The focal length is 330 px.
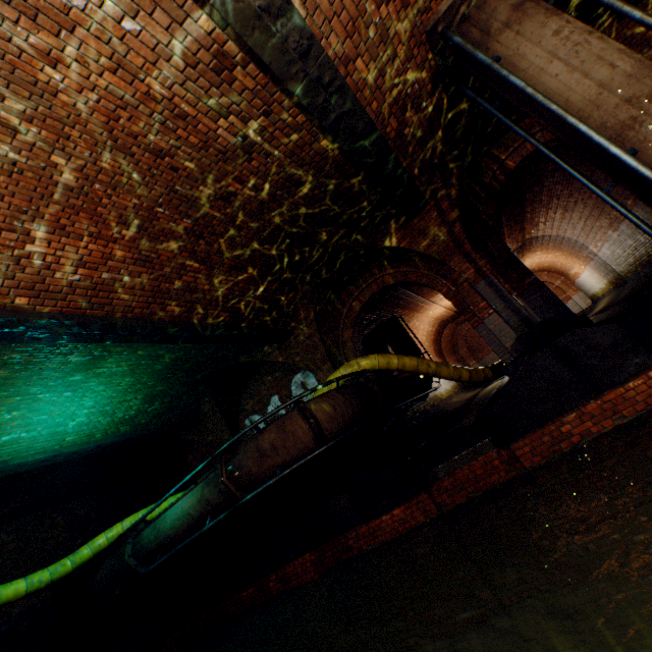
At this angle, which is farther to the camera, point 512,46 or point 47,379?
point 47,379

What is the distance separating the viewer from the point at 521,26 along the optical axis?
13.8 feet

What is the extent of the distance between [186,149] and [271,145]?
3.80 feet

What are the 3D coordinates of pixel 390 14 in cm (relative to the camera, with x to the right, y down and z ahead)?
(83, -398, 417)

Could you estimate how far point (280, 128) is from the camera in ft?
14.8

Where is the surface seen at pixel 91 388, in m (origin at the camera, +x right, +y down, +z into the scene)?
(-5.33, 1.42, 7.40)

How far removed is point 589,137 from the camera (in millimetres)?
3721

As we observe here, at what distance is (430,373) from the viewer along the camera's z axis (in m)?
8.20

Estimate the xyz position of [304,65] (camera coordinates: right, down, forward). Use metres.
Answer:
(-0.25, -3.00, 3.76)

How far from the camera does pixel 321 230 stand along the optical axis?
7164 mm

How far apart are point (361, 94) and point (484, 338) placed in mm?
6071

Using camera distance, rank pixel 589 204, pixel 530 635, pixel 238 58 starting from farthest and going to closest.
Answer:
pixel 589 204, pixel 530 635, pixel 238 58

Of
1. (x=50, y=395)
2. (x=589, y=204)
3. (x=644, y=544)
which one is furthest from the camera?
(x=589, y=204)

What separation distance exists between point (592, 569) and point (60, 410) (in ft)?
35.0

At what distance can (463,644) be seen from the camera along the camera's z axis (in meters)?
5.95

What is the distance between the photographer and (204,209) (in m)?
5.18

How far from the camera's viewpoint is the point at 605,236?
527 inches

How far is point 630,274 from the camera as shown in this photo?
14281mm

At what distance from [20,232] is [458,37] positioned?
629 cm

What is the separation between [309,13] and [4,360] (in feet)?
21.8

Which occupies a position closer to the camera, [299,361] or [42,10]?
[42,10]

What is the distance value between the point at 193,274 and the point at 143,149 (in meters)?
2.40

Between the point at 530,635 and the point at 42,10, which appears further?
the point at 530,635
